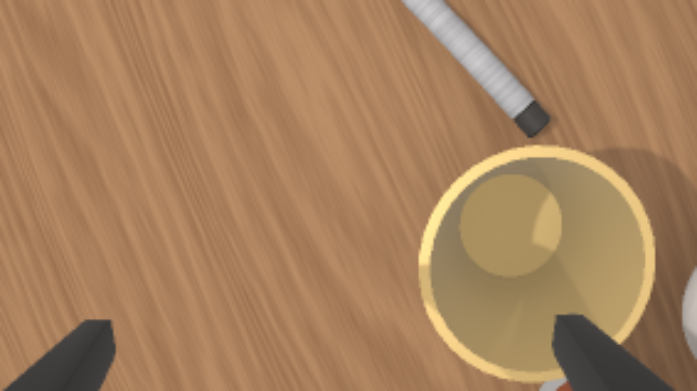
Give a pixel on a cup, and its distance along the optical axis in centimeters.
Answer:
[533,259], 25.7 centimeters

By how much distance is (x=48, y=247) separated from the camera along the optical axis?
0.955ft

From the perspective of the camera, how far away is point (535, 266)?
258 mm

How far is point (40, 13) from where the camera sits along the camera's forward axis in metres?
0.281

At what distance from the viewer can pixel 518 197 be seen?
0.256 m

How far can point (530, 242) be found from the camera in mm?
257

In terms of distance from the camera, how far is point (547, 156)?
175mm

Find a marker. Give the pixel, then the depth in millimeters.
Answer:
[459, 40], 246 millimeters

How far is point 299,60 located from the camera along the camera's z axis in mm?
267

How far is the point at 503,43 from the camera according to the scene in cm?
25.5
